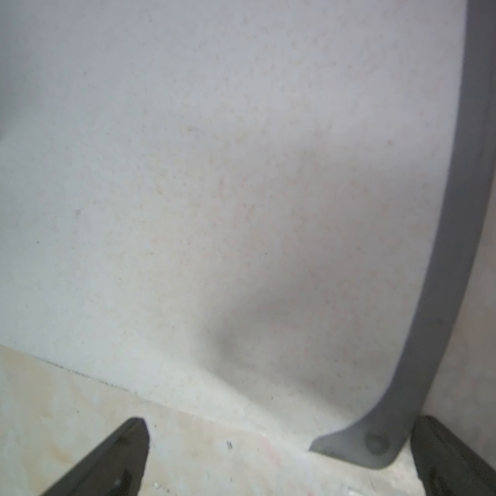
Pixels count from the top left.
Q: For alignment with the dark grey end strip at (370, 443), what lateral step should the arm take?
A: 0.032 m to the right
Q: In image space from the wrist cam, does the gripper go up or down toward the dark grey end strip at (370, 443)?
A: down
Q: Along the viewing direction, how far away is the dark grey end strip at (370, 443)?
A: 0.099 m
